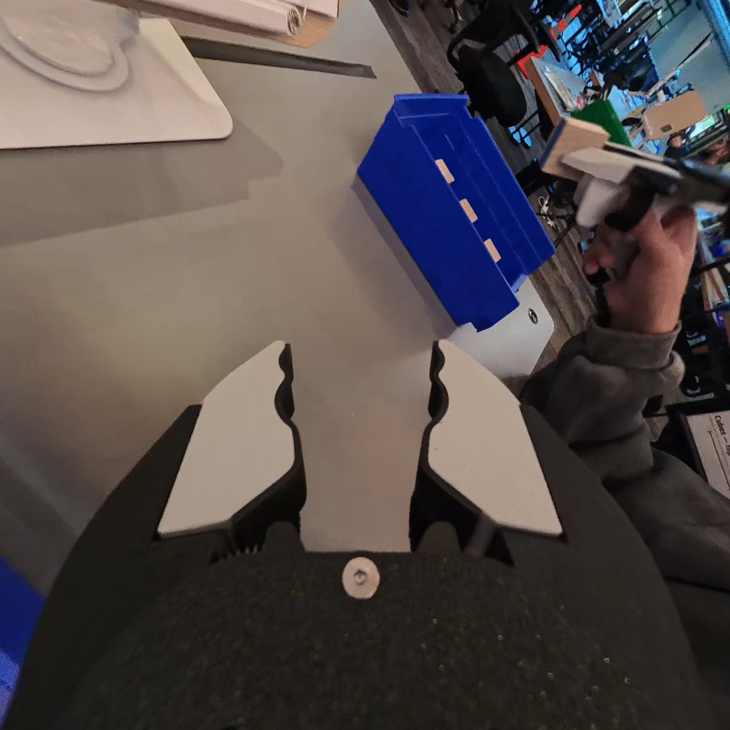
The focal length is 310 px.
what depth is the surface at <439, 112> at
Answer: 44.7 cm
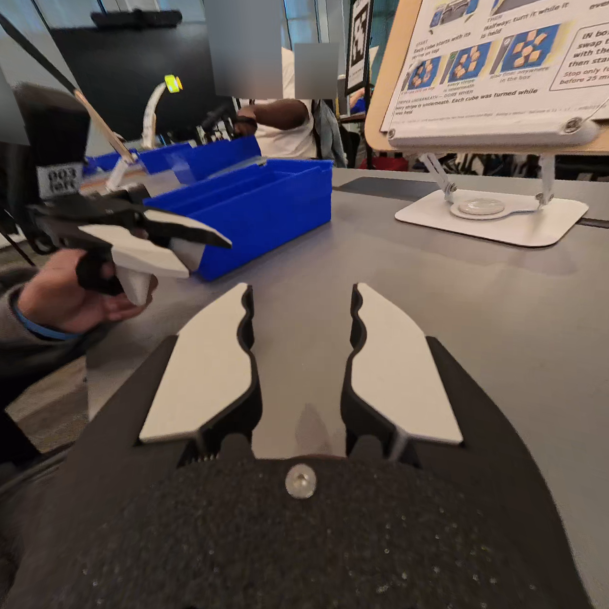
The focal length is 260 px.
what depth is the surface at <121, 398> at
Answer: 6.9 cm
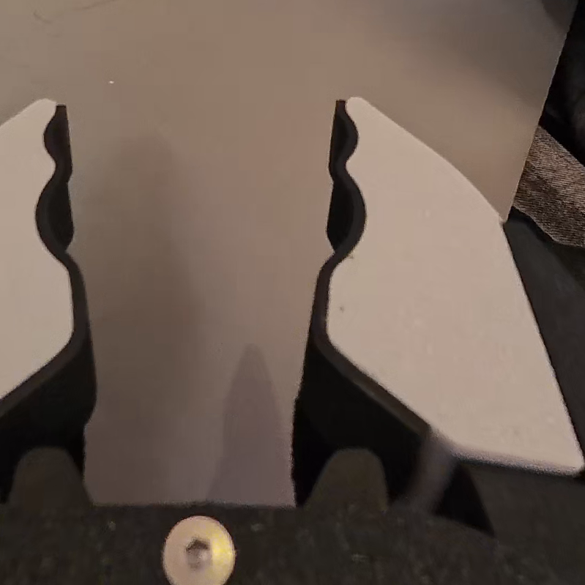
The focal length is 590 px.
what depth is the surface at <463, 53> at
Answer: 32.0 cm
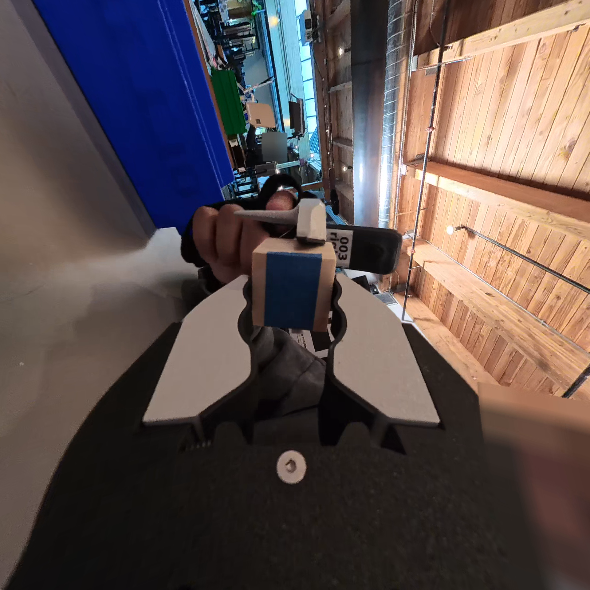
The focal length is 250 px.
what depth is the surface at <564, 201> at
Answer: 210.1 cm
